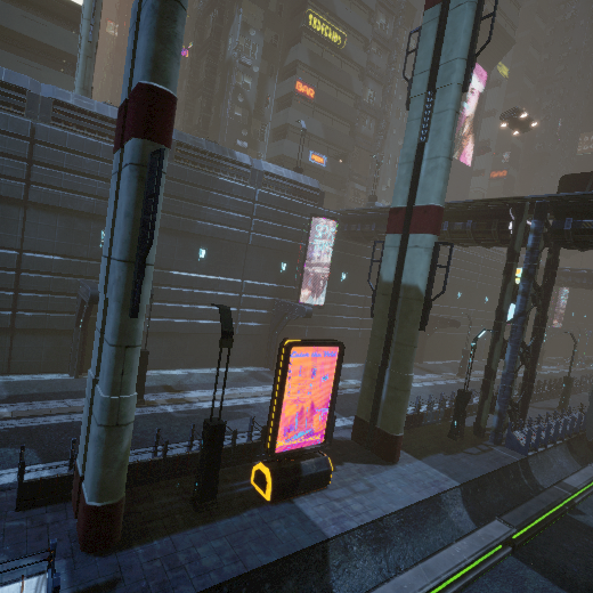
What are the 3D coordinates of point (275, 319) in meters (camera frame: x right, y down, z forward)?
(-1.54, 1.60, 25.10)

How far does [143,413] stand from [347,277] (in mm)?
19203

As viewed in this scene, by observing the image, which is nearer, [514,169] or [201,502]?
[201,502]

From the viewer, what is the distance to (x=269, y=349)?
25.5m

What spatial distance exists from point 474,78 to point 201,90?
156ft

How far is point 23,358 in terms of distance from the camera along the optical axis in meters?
17.1

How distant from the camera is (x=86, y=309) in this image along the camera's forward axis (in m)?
16.9

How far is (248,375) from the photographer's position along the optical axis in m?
23.2

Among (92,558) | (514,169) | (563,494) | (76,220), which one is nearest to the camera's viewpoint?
(92,558)

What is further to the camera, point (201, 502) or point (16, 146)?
point (16, 146)

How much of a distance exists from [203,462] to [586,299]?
7747 centimetres

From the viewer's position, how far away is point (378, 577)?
10.0 metres

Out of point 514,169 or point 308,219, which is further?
point 514,169

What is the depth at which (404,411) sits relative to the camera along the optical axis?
14.6m

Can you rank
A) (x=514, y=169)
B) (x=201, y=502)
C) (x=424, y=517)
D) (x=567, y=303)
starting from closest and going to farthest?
1. (x=201, y=502)
2. (x=424, y=517)
3. (x=567, y=303)
4. (x=514, y=169)

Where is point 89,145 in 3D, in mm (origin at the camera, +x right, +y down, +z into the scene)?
(-10226, -7442, 17377)

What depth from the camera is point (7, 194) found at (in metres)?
15.7

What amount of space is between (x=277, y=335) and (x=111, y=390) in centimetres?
1778

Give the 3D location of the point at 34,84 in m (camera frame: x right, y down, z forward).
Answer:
(-12.39, -9.99, 16.51)

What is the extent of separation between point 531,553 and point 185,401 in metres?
14.4

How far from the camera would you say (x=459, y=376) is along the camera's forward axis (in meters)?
33.4

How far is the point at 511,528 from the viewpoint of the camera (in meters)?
12.5

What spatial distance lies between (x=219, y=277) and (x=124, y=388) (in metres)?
15.3
